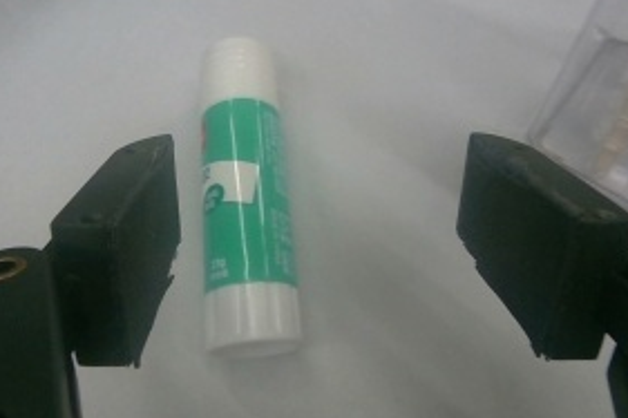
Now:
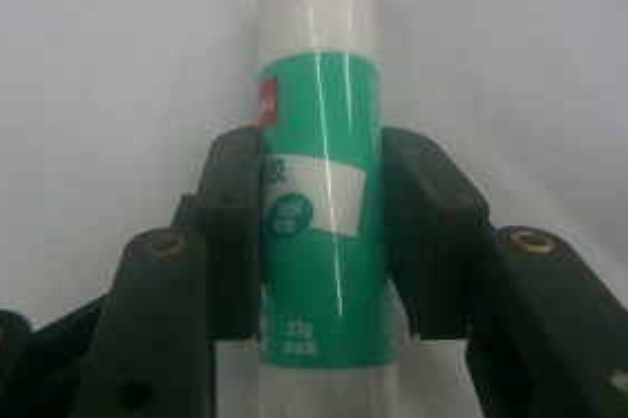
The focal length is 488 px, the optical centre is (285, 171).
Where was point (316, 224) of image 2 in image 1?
[226, 199]
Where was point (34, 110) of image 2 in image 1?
[66, 172]
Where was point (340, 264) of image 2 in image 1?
[245, 214]
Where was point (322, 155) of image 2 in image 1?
[232, 158]
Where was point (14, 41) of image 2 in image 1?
[53, 132]
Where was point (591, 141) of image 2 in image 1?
[448, 132]
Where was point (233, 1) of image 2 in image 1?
[193, 84]
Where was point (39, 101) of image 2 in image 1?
[69, 166]
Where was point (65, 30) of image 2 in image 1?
[85, 120]
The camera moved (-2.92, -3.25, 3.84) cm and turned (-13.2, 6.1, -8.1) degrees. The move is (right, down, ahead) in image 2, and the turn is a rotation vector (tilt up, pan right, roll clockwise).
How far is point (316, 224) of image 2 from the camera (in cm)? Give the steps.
Match in image 1: (226, 199)
Lens distortion: small
Without the rotation = (226, 199) rotated by (13.2, -6.1, 8.1) degrees = (176, 73)
Disparity in y = 73 - 224 = -151 px
Pixels from centre = 73 - 171 = -98 px
Depth = (focal length * move down - pixels from centre * move ahead) / disparity = (488 * (-3.25) - (-98) * 3.84) / (-151) = (-1586 - (-376.32)) / (-151) = -1209.68 / (-151) = 8.0 cm
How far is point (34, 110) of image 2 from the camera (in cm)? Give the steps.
Match in image 1: (66, 172)
Lens distortion: small
Without the rotation = (66, 172) rotated by (13.2, -6.1, 8.1) degrees = (2, 16)
Disparity in y = 16 - 110 = -94 px
Pixels from centre = 16 - 171 = -155 px
Depth = (focal length * move down - pixels from centre * move ahead) / disparity = (488 * (-3.25) - (-155) * 3.84) / (-94) = (-1586 - (-595.2)) / (-94) = -990.8 / (-94) = 10.5 cm
